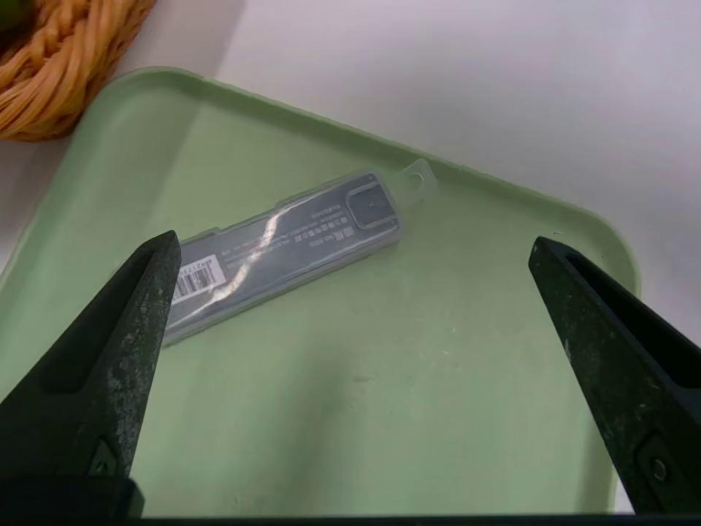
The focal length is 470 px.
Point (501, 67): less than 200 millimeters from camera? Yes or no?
No
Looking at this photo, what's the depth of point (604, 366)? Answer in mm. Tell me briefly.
Roughly 94 millimeters.
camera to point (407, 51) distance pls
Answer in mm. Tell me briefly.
That's 255 millimeters.
